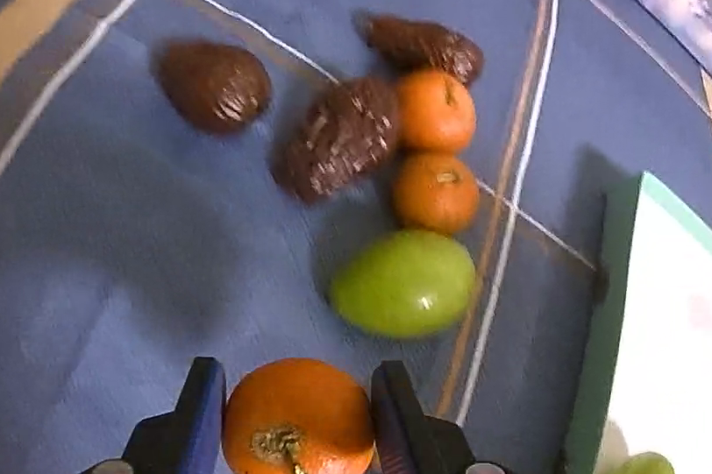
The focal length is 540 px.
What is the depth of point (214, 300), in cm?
18.6
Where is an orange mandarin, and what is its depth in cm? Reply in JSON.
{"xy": [296, 432], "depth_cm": 10.4}
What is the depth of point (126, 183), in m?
0.189
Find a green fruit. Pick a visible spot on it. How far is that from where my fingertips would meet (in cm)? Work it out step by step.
Where the fingertips would meet: pixel (289, 370), depth ~ 13.1 cm
Green fruit: pixel (403, 283), depth ~ 17.8 cm
Forward = object depth - fingertip depth = 17.8 - 13.1 = 4.7 cm
Right of the fingertips ~ 3.8 cm
Down from the fingertips ~ -1.7 cm
Total distance = sqrt(forward**2 + right**2 + down**2) = sqrt(4.7**2 + 3.8**2 + (-1.7)**2) = 6.3 cm
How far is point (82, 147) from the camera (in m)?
0.187
